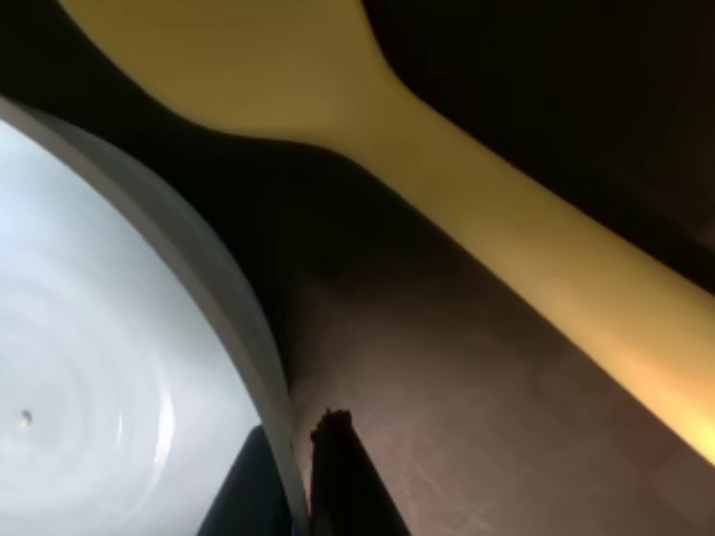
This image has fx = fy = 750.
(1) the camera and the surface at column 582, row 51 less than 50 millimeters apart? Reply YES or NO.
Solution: NO.
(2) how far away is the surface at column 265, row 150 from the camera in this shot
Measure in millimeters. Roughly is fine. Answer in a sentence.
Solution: The distance between the lens and the surface at column 265, row 150 is 116 millimeters.
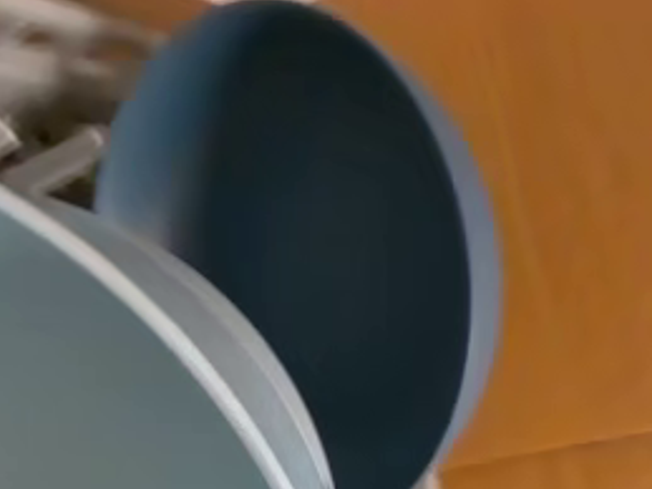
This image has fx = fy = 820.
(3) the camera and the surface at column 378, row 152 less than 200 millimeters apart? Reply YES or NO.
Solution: NO.
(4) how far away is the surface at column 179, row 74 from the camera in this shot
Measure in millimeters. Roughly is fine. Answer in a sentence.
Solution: The distance between the lens and the surface at column 179, row 74 is 341 millimeters.
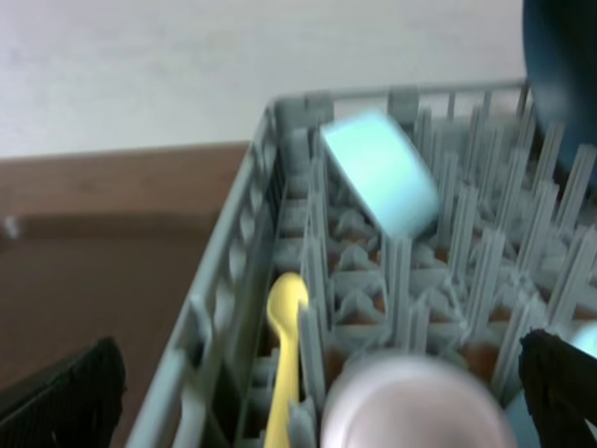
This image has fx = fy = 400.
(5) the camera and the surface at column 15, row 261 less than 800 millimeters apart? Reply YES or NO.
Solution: YES.
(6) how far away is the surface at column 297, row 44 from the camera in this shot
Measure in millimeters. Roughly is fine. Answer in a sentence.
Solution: The distance between the lens and the surface at column 297, row 44 is 525 millimeters.
